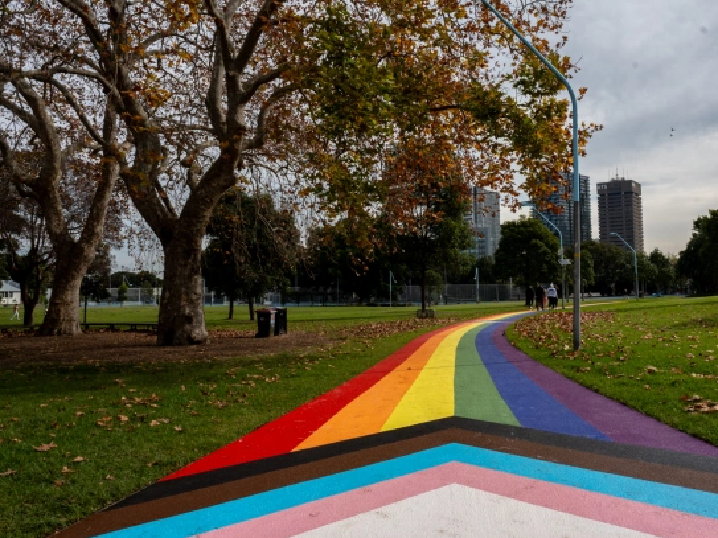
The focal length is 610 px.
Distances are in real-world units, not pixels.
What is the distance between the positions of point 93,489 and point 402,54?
34.7ft

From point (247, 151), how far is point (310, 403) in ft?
34.8

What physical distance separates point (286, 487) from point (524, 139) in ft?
34.4

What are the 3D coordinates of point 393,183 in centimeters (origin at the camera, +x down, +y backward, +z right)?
(-239, -1681, 99)

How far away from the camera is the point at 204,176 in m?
17.6

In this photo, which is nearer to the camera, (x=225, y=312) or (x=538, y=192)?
(x=538, y=192)

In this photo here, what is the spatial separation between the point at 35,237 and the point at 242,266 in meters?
16.5

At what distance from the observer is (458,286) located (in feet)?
246

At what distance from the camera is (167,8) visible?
1260 centimetres

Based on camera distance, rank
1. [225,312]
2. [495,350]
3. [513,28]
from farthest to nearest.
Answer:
1. [225,312]
2. [495,350]
3. [513,28]

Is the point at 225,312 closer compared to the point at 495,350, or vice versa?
the point at 495,350

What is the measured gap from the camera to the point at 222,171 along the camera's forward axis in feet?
56.1

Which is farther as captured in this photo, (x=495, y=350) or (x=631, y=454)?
(x=495, y=350)

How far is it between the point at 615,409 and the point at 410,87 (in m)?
7.82

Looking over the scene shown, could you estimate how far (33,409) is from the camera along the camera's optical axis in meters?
9.47

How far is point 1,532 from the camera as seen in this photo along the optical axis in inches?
192

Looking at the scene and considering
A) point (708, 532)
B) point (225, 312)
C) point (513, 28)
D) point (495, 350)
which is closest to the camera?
point (708, 532)

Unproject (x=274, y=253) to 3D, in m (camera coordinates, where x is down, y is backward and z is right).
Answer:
(-0.61, -22.87, -2.99)

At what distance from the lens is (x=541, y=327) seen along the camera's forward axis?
21.3 meters

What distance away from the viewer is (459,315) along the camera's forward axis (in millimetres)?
38008

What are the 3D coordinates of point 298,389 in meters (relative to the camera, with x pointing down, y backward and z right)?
(2.02, -10.68, -0.98)

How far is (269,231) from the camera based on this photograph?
813 inches

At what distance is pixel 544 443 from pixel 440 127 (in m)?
10.3
